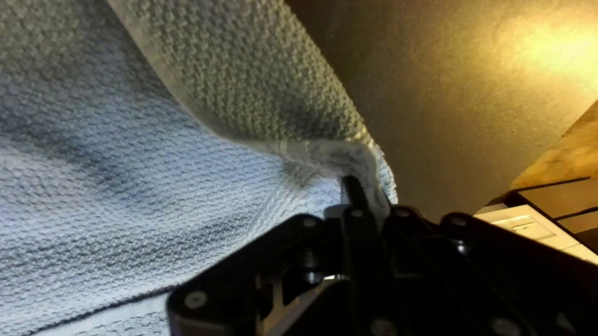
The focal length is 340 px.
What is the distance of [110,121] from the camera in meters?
0.155

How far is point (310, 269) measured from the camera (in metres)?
0.122

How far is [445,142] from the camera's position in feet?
0.846

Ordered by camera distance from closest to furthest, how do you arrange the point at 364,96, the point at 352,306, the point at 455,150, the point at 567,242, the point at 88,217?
the point at 352,306, the point at 88,217, the point at 364,96, the point at 455,150, the point at 567,242

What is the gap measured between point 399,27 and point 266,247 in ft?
0.482

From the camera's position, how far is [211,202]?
7.96 inches

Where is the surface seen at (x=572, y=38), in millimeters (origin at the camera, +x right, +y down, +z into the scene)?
(196, -94, 248)

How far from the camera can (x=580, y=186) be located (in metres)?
2.408

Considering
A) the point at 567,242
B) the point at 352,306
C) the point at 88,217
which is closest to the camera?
the point at 352,306

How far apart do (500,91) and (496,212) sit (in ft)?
6.556

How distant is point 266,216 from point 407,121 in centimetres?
11.3

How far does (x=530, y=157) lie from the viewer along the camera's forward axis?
1.037 ft

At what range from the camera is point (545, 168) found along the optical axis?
2248 mm

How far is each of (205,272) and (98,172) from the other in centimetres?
10.4

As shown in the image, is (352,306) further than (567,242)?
No

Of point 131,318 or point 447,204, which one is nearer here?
point 131,318

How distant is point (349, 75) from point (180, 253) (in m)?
0.149

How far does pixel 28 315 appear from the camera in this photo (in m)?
0.199

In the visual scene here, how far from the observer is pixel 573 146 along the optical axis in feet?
7.309

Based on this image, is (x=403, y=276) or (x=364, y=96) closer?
(x=403, y=276)

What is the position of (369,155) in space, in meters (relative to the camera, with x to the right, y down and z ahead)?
(0.033, -0.006, 0.167)

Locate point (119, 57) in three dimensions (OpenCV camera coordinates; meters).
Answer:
(-0.076, -0.046, 0.143)

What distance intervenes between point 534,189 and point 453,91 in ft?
8.312
